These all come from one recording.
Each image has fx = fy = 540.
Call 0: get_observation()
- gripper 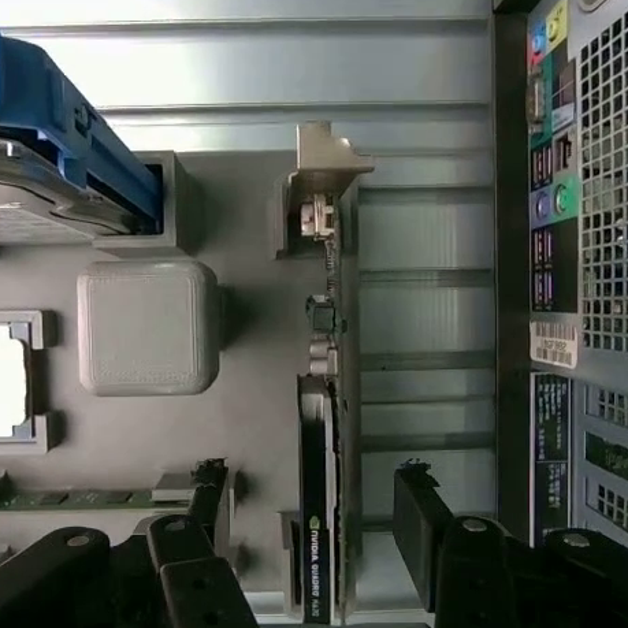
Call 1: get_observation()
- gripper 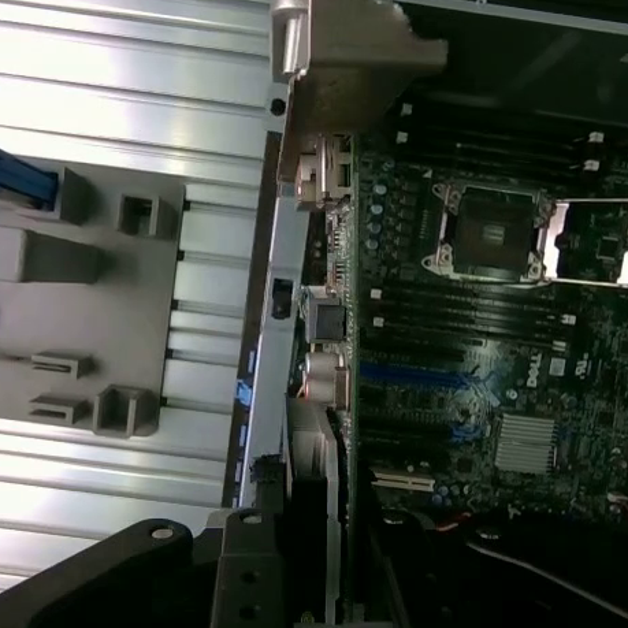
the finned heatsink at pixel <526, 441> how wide 44 millimeters
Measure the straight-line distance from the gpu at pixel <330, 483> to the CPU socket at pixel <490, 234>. 339 millimeters
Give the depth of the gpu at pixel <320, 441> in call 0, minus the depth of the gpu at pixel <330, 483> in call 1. 58 millimeters
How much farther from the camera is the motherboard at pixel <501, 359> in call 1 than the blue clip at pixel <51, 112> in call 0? 311 millimeters
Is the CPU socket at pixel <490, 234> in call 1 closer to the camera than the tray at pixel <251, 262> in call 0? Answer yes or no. no
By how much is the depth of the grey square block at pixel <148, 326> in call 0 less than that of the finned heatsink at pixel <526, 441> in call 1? 306 millimeters
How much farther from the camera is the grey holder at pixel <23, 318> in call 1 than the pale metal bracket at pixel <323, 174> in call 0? 288 millimeters
